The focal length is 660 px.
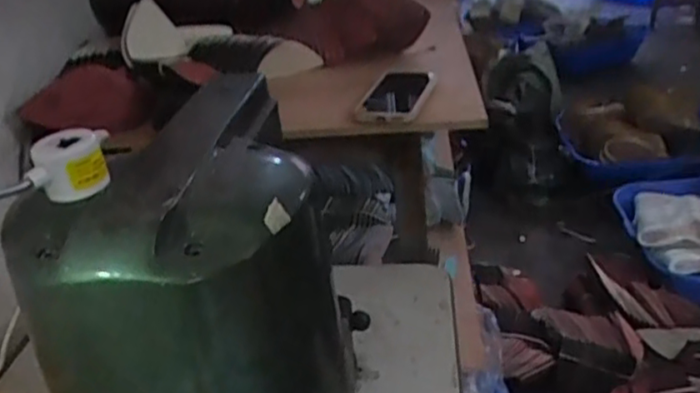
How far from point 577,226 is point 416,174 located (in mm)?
1203

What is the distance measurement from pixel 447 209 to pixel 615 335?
0.511 metres

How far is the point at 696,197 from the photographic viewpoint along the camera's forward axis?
1.662 meters

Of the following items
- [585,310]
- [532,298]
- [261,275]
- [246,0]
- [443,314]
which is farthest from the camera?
[532,298]

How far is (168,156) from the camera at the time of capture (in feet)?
1.429

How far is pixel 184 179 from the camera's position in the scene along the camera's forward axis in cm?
40.6

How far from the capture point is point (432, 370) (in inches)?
28.07

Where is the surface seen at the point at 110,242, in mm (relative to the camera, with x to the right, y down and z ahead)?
(-130, 25, 359)

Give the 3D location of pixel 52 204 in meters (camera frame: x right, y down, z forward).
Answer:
(-0.184, 0.005, 0.409)

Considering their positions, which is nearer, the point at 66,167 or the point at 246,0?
the point at 66,167

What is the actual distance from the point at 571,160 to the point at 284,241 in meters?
1.834

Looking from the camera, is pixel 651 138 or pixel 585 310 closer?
pixel 585 310

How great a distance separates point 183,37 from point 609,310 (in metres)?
1.179

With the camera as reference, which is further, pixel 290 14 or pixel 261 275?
pixel 290 14

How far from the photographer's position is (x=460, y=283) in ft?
4.362

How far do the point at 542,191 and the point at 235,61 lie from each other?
54.87 inches

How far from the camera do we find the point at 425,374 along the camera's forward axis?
0.710 m

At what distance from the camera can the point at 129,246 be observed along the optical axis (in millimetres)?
358

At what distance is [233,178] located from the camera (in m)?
0.422

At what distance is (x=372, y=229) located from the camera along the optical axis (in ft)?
3.330

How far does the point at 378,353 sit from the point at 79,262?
432 mm

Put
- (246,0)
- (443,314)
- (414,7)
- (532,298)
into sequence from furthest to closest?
(532,298)
(246,0)
(414,7)
(443,314)

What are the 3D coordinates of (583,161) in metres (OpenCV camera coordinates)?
(0.724, -0.107, 2.042)
